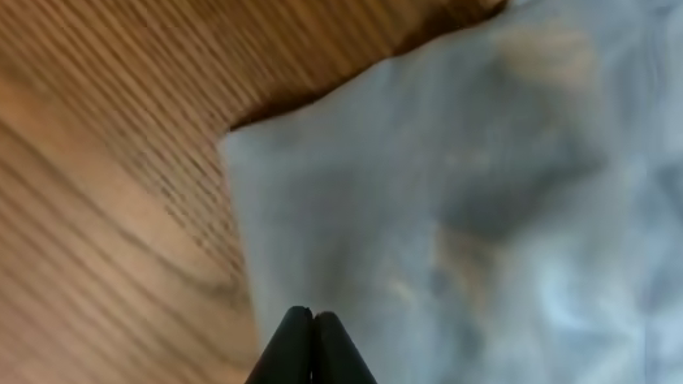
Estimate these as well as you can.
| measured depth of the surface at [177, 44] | 10 cm |
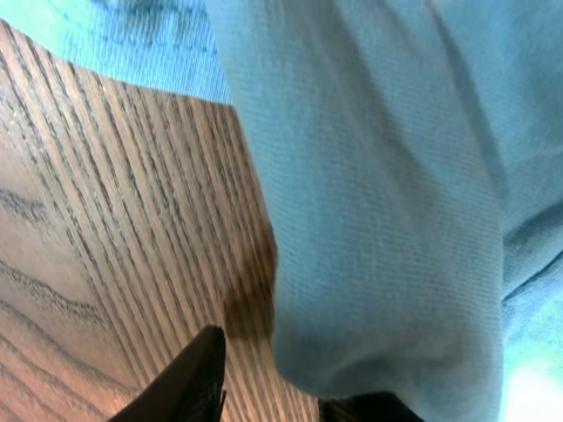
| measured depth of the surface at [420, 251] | 8 cm |
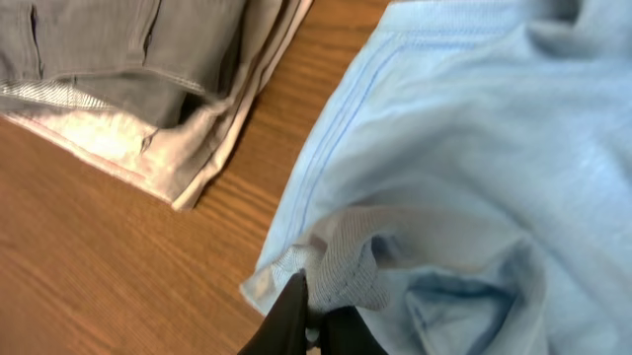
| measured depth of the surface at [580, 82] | 13 cm |
